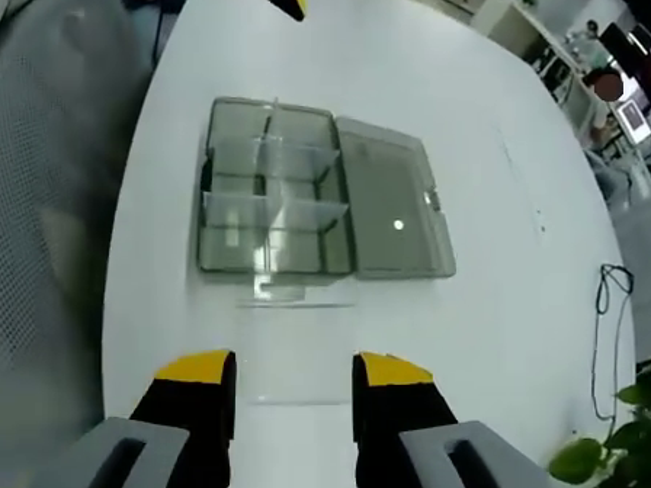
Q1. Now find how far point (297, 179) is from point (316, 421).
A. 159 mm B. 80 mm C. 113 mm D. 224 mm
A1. D.

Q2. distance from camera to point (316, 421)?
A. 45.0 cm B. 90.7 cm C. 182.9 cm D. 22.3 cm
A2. D.

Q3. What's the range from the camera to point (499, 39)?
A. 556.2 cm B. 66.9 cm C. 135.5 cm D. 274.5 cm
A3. D.

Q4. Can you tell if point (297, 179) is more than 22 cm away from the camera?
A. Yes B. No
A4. A.

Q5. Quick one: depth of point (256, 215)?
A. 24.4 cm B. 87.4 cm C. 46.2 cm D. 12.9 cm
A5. A.

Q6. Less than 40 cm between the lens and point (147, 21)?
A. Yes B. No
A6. B.

